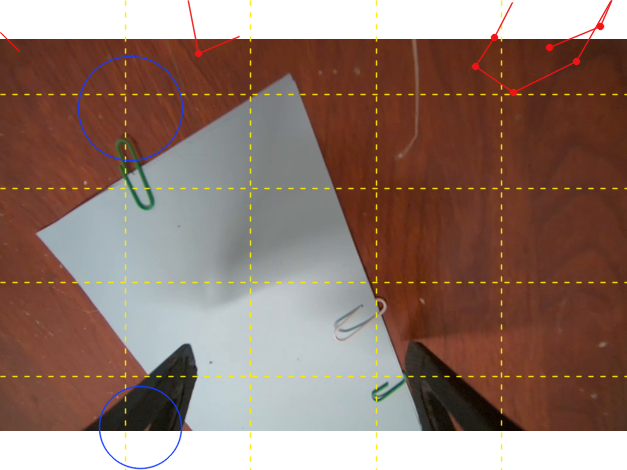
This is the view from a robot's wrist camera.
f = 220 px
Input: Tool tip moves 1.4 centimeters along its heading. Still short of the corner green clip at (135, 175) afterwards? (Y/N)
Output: Y
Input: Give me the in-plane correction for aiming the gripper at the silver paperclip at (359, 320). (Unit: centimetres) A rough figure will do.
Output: 3 centimeters to the right / 1 centimeter up
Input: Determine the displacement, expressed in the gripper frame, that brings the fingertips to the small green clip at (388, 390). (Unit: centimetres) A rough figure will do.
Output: 5 centimeters to the right / 3 centimeters down / 1 centimeter forward
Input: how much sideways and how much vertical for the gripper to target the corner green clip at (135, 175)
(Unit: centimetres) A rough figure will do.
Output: 7 centimeters to the left / 7 centimeters up
